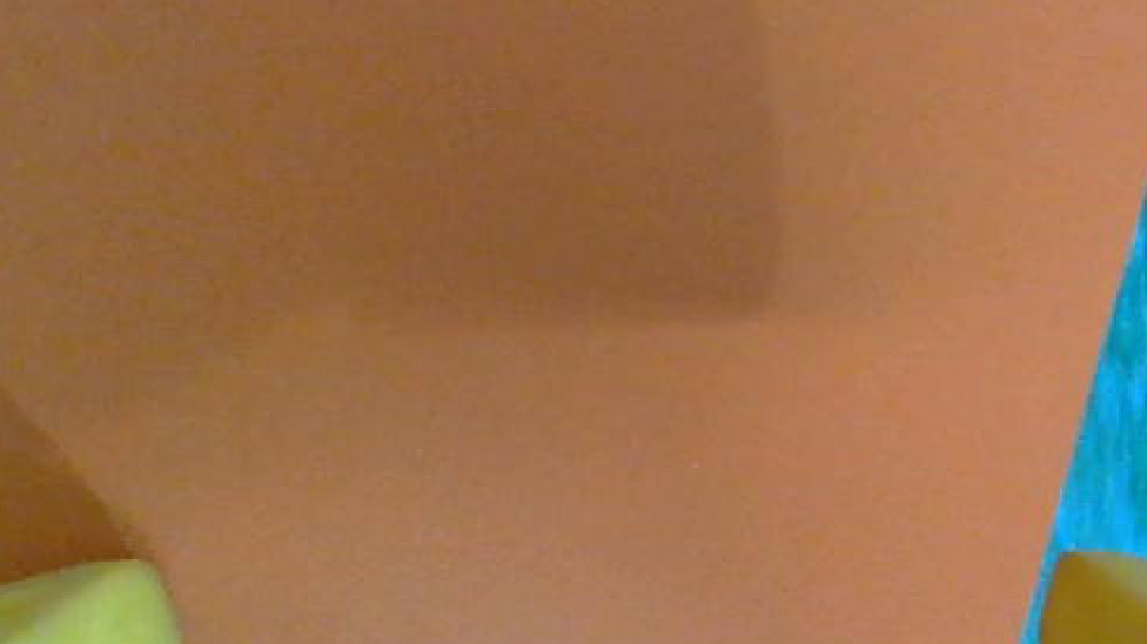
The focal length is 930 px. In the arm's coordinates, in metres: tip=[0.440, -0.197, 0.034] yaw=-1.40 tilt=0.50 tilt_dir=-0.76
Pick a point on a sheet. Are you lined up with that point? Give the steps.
Sheet: pixel (525, 165)
Spot straight below the gripper: (535, 537)
Offset right in the image: about -0.002 m
Offset up in the image: about 0.044 m
Image right, in the arm's axes = (cos(yaw), sin(yaw)) = (cos(-1.40), sin(-1.40)) = (0.170, -0.985)
Image up, in the arm's axes = (-sin(yaw), cos(yaw)) = (0.985, 0.170)
Move = offset right * image right + offset up * image up = -0.002 * (0.170, -0.985) + 0.044 * (0.985, 0.170) = (0.043, 0.009) m
Goal = tip + move = (0.440, -0.197) + (0.043, 0.009) = (0.483, -0.188) m
Distance to move = sqrt(0.043^2 + 0.009^2) = 0.044 m
Lined up (within 0.02 m)? 0.044 >= 0.02, so no
